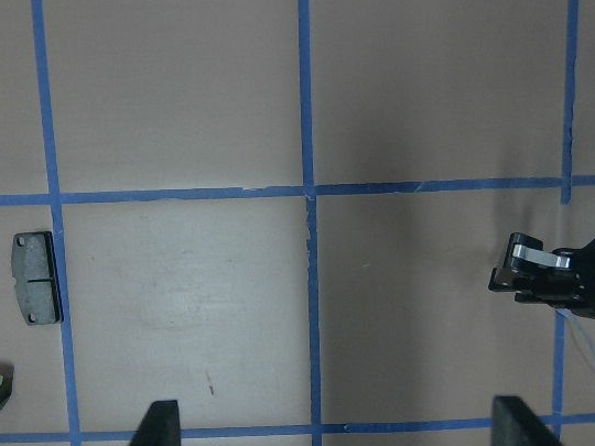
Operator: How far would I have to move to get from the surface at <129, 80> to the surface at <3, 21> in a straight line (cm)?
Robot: 12.4cm
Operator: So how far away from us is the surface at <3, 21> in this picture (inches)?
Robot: 18.1in
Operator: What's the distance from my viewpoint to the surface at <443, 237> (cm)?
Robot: 48.9cm
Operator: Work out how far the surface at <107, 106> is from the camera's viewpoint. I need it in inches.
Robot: 18.5in
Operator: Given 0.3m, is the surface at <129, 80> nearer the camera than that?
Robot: No
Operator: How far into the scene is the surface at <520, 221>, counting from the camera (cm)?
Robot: 48.8cm
